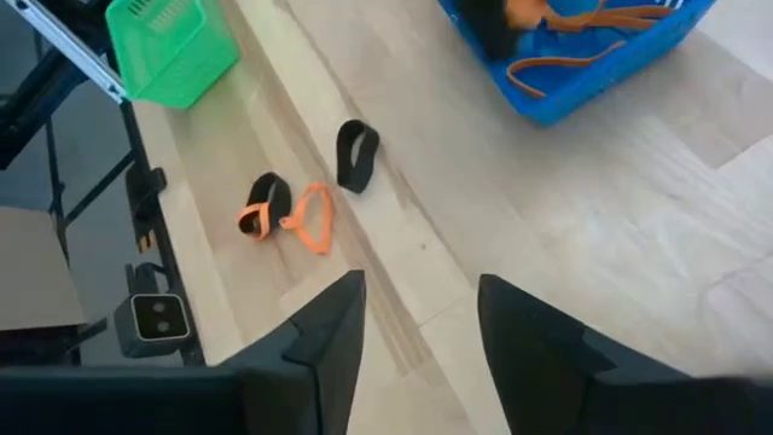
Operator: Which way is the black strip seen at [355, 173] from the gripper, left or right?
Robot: Left, no doubt.
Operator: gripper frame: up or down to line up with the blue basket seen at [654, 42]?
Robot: Move up.
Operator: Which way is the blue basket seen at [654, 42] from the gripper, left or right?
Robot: Right, no doubt.
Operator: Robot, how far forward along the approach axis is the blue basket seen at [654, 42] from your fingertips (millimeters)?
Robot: 113 millimeters or so.
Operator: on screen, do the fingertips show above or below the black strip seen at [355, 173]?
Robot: In the image, the fingertips are below the black strip seen at [355, 173].
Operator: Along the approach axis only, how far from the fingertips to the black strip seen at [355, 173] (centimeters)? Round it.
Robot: About 19 centimeters along the axis.
